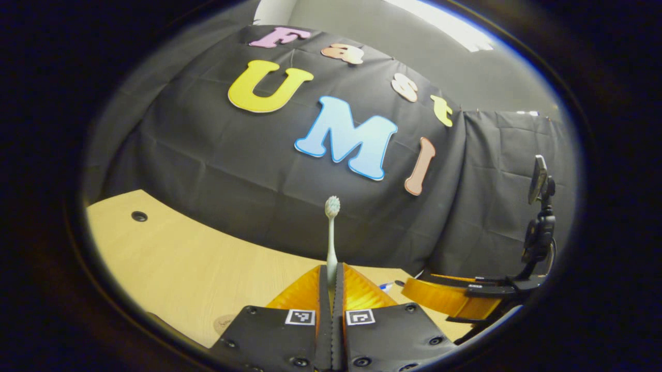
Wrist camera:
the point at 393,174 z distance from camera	758 millimetres
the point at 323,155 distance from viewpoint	658 millimetres
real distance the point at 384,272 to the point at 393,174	520 millimetres
